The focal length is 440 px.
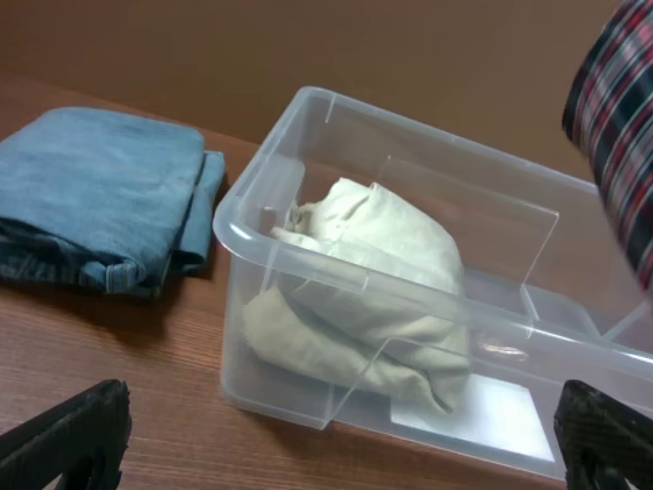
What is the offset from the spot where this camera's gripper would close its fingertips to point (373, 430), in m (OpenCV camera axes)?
(0.027, 0.087, 0.192)

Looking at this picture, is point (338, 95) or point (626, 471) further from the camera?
point (338, 95)

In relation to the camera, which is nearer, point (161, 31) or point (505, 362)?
point (505, 362)

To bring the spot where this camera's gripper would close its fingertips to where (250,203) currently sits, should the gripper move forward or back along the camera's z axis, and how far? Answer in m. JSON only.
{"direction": "forward", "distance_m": 0.132}

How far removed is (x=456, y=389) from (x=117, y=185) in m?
0.293

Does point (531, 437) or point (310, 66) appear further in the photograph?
point (310, 66)

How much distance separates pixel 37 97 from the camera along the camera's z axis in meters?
0.533

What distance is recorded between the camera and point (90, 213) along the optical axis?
306 millimetres

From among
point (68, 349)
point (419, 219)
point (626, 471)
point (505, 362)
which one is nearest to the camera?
point (626, 471)

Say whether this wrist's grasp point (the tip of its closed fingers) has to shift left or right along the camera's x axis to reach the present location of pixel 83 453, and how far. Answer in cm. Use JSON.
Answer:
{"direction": "left", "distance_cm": 4.7}

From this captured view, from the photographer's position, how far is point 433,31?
1.667ft

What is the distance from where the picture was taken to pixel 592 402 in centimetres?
8.0

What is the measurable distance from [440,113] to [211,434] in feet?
1.534

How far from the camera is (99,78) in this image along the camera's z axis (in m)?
0.565

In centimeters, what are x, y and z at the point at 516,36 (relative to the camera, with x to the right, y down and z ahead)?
(22.2, -24.4, 50.4)

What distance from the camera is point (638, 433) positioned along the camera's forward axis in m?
0.068

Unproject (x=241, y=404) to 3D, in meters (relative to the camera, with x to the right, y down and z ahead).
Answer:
(-0.053, 0.099, 0.276)

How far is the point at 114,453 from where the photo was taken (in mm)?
92

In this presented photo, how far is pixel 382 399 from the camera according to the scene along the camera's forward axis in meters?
0.270

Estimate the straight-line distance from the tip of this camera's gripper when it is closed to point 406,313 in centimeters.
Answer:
11.6

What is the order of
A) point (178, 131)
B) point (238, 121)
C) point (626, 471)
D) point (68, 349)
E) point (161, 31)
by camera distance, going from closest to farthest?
point (626, 471) → point (68, 349) → point (178, 131) → point (161, 31) → point (238, 121)

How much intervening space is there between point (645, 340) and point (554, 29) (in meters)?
0.356

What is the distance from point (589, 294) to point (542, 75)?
0.270m

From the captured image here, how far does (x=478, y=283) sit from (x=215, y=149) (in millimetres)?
353

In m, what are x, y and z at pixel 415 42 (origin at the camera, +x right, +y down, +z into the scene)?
(0.106, -0.239, 0.516)

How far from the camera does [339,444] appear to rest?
274 mm
